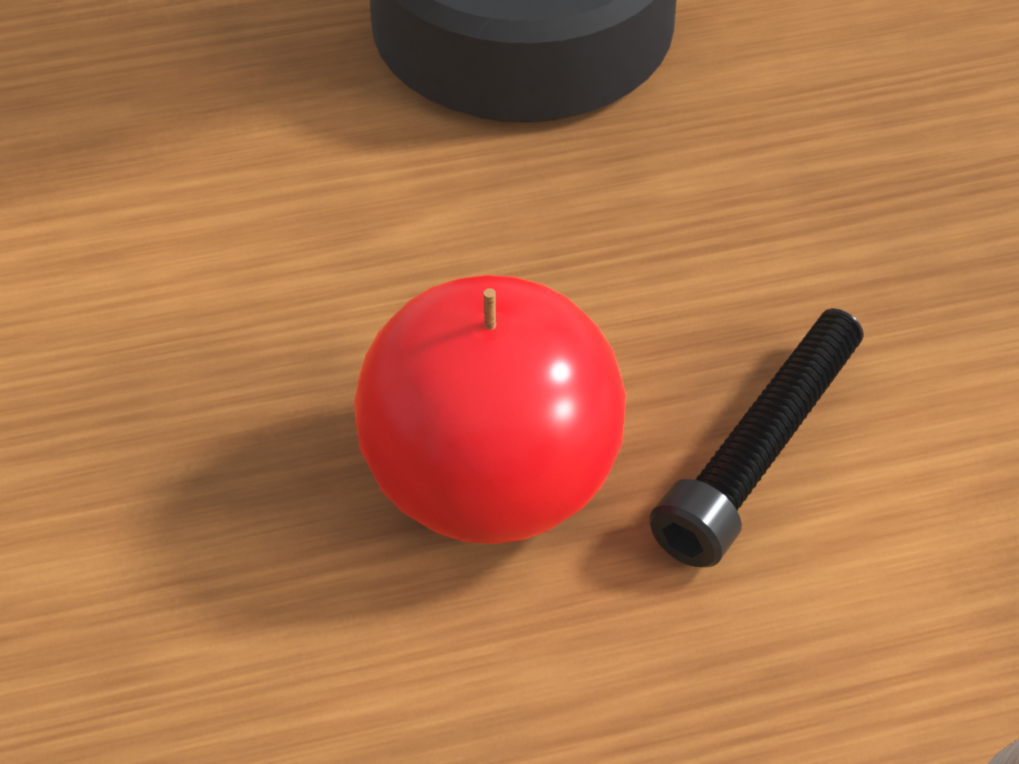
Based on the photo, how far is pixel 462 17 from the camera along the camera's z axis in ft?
1.81

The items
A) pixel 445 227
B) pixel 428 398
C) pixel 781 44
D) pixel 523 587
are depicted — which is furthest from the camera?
pixel 781 44

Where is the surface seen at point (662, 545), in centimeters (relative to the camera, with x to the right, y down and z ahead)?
(3.4, 3.7, 48.1)

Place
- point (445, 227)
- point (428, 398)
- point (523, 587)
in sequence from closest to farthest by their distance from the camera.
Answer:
point (428, 398) → point (523, 587) → point (445, 227)

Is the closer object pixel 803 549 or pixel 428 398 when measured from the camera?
pixel 428 398

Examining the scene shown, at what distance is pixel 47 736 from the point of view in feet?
1.49

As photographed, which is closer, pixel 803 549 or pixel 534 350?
pixel 534 350

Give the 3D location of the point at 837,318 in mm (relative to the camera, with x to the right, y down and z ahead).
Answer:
(78, -15, 510)

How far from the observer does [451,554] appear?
483 millimetres

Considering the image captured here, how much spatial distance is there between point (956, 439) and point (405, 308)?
0.14 metres

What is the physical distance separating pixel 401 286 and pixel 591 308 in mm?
48

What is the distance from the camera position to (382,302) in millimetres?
533

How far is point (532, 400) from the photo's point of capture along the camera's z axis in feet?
1.47

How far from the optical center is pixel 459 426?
447mm

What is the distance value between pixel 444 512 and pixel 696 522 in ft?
0.18

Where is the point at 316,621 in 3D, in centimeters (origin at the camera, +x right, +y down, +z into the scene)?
(-4.2, 5.2, 47.2)

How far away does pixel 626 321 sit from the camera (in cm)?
52.9

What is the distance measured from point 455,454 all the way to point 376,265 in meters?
0.11

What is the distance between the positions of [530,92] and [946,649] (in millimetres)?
186

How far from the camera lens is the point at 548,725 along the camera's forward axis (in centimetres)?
45.5

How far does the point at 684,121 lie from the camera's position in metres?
0.58

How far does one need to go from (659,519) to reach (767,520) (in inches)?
1.18
